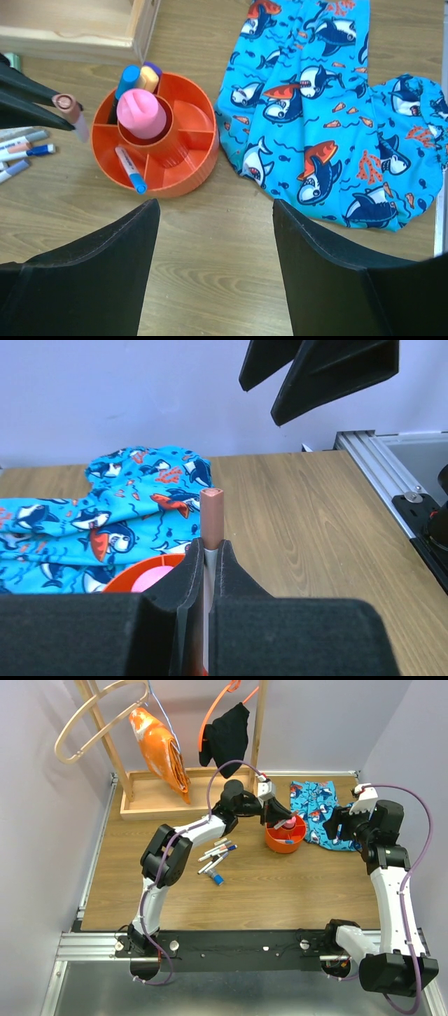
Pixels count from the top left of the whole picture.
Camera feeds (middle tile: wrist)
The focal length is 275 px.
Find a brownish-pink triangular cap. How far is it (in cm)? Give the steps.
Position in the image: (213, 508)
Edges: (200, 518), (224, 518)
Apparent size = 224 - 200 = 24 px
Actual size ~ 1.2 cm
Depth = focal length * actual size / apparent size = 275 * 1.2 / 24 = 13.8 cm
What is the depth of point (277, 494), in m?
0.493
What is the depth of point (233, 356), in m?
0.497
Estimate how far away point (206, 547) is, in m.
0.134
